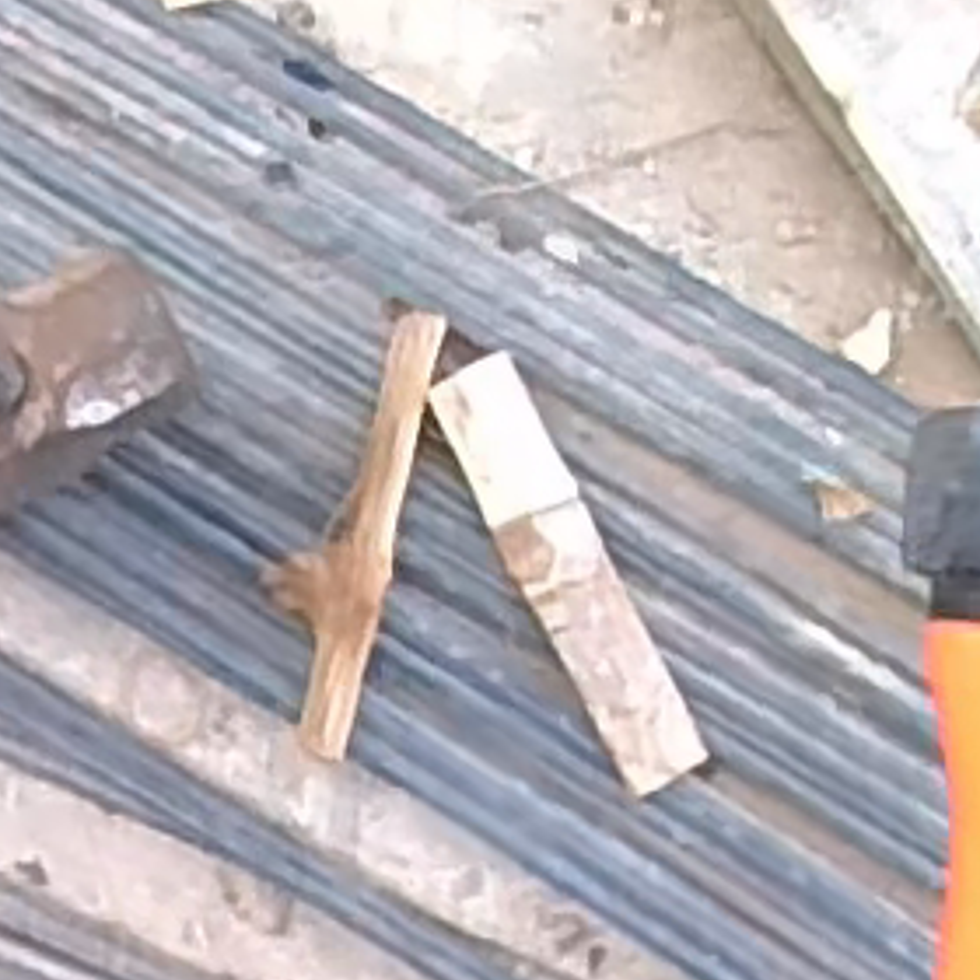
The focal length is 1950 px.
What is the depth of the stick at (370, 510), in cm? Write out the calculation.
Opposite edges: (412, 308), (303, 749)
Real size ~ 13.1 cm
Size in pixels = sqrt((412 - 303)**2 + (749 - 308)**2) = 454 px
Depth = focal length * real size / size in pixels = 1950 * 13.1 / 454 = 56.3 cm
